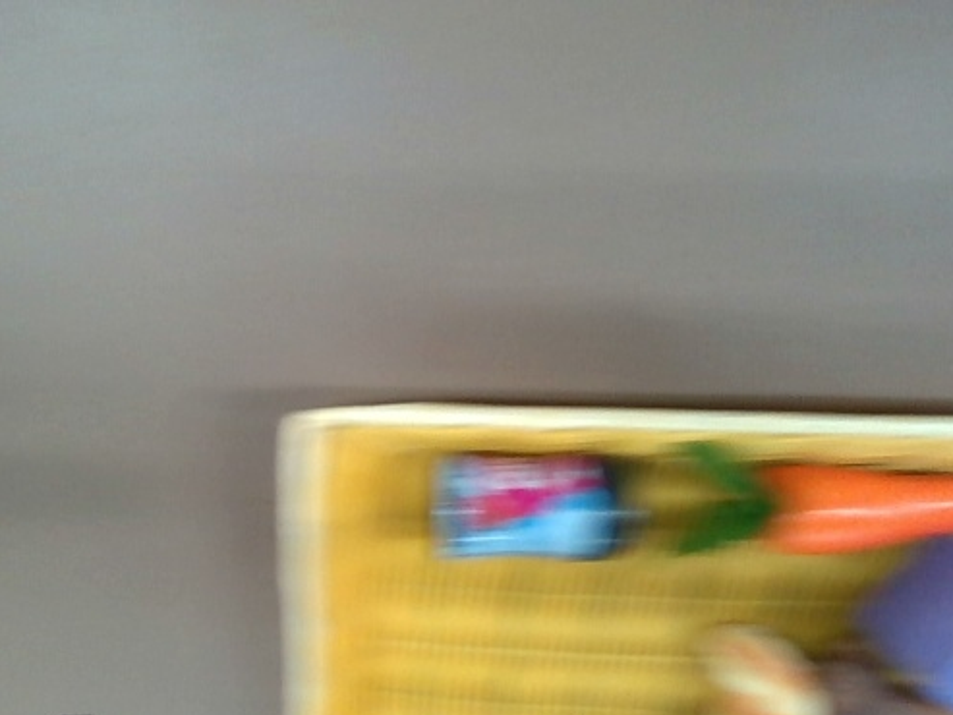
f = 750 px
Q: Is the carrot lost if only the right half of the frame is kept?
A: no
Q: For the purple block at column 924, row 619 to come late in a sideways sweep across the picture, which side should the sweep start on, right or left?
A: left
